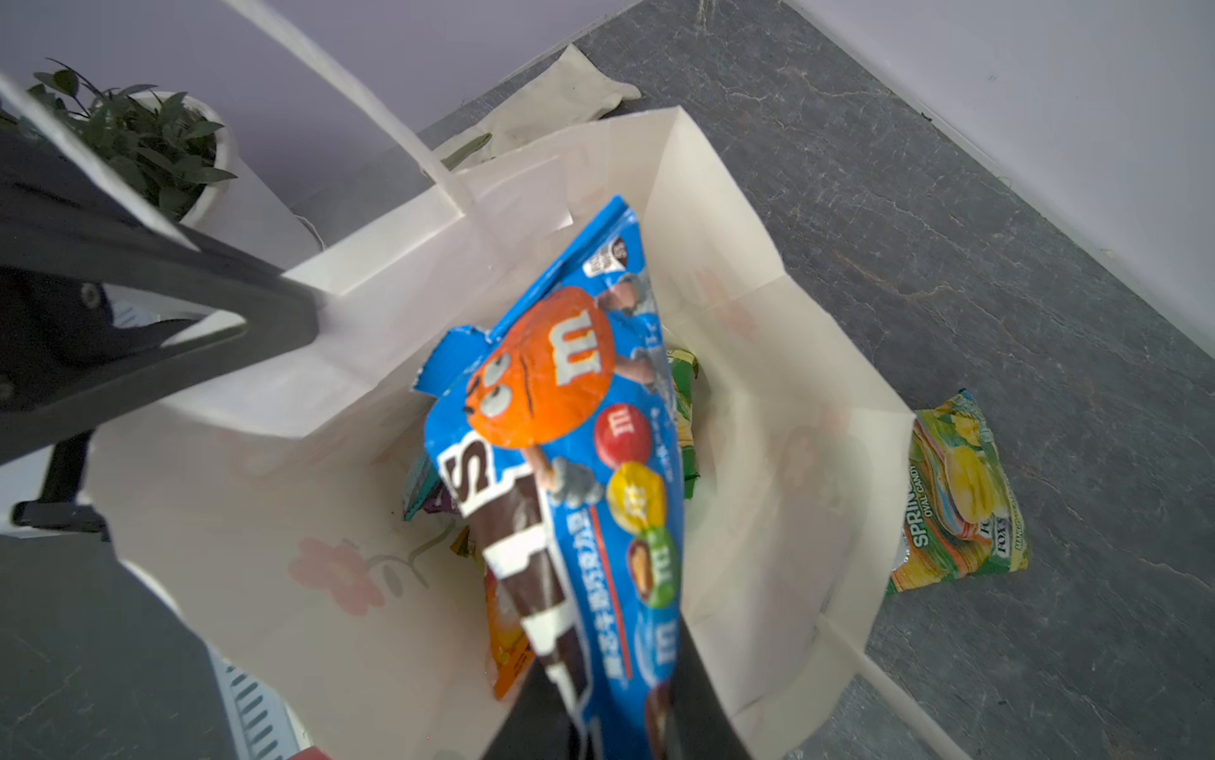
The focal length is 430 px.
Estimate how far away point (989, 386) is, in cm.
38.2
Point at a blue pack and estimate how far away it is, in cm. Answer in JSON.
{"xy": [550, 423], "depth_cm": 7.3}
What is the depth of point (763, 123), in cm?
48.4
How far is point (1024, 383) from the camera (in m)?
0.38
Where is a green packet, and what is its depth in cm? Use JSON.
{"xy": [964, 526], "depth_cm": 30.9}
